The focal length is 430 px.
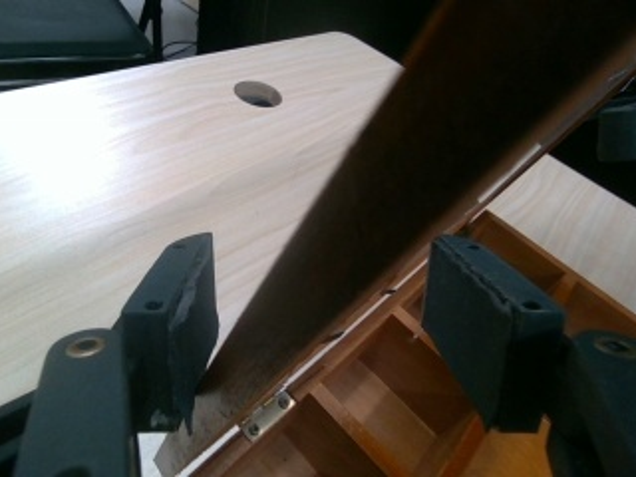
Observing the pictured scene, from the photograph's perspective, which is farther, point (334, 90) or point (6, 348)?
point (334, 90)

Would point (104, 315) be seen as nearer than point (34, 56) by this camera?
Yes

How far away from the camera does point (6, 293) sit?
216 mm

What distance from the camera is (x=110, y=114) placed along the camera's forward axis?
0.34 m

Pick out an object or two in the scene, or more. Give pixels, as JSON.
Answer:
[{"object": "rail", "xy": [476, 130]}, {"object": "hinge", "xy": [269, 412]}]

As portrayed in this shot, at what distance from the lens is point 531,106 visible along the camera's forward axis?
43 millimetres

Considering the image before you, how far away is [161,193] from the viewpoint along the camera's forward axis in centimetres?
29.8

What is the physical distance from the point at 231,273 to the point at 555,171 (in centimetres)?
40.7

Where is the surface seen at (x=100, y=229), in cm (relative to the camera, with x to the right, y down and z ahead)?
(-13.8, -0.6, 26.2)

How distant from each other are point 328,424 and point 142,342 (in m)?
0.13

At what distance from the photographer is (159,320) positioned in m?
0.07

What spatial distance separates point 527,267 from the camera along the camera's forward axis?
0.30 m

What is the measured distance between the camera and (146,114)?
0.35 meters

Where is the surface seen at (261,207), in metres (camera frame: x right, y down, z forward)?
(-0.043, -0.023, 0.320)

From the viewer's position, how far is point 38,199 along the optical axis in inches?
10.32

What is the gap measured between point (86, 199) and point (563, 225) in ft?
1.37

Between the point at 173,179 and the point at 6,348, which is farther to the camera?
the point at 173,179

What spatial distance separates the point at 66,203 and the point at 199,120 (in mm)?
145
